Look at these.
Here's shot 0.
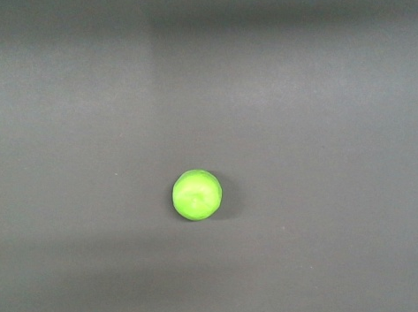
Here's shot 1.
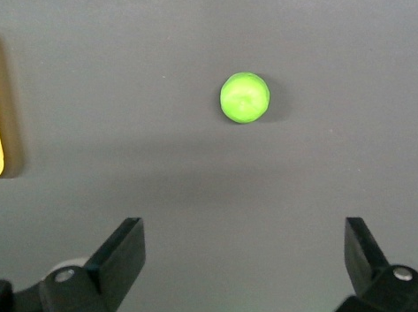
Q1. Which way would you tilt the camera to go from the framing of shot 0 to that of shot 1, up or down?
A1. down

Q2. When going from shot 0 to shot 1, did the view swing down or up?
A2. down

